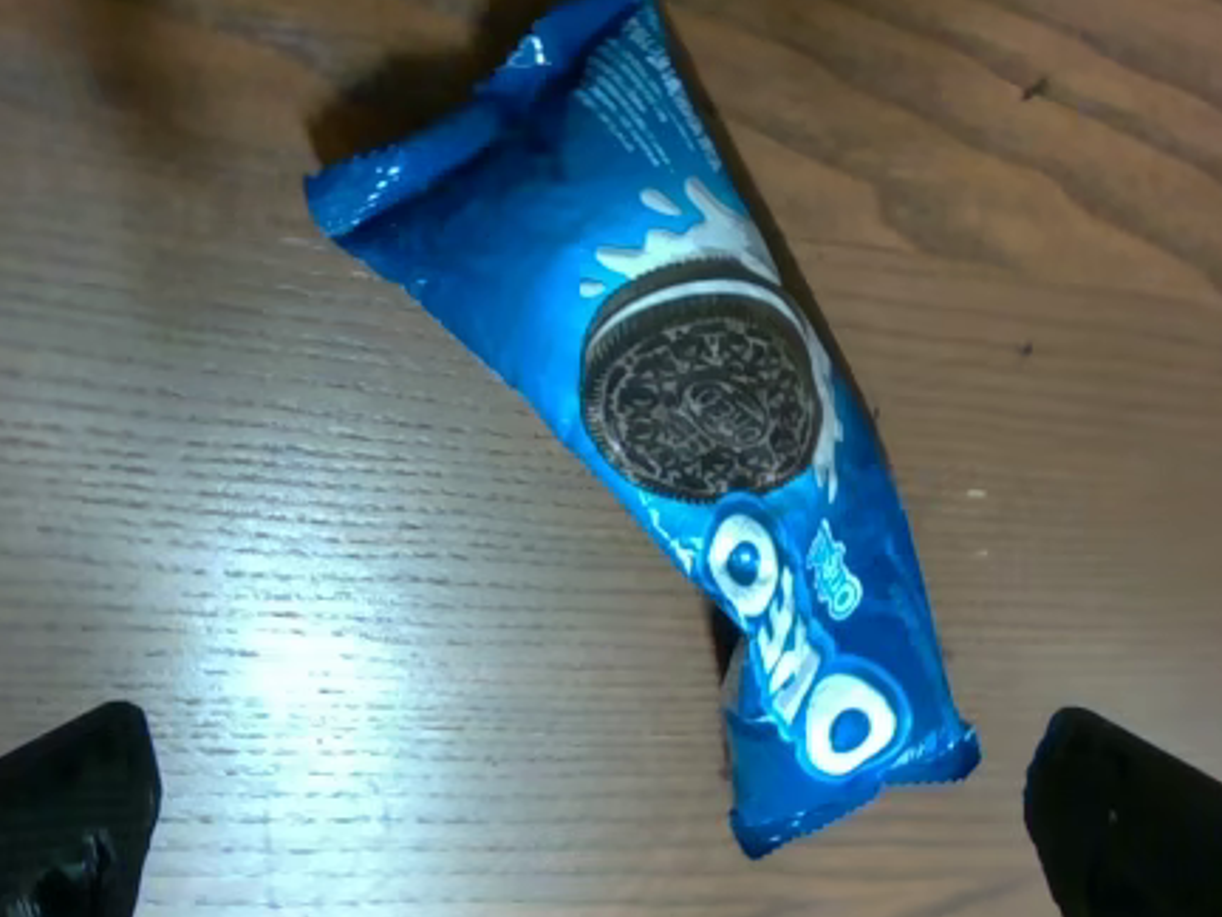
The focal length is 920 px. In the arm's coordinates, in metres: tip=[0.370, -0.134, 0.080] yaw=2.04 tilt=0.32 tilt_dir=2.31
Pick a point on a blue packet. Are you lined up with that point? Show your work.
Blue packet: at (553, 216)
Where the gripper would land: (441, 444)
Error right in the picture ~ 0.015 m
Error up in the picture ~ 0.045 m
Picture right, in the arm's axes = (cos(yaw), sin(yaw)) = (cos(2.04), sin(2.04)) = (-0.452, 0.892)
Picture up, in the arm's axes = (-sin(yaw), cos(yaw)) = (-0.892, -0.452)
Move = error right * picture right + error up * picture up = 0.015 * (-0.452, 0.892) + 0.045 * (-0.892, -0.452) = (-0.047, -0.007) m
Goal = tip + move = (0.370, -0.134) + (-0.047, -0.007) = (0.323, -0.141) m
Distance to move = sqrt((-0.047)**2 + (-0.007)**2) = 0.048 m
Lined up (within 0.02 m)? 0.048 >= 0.02, so no
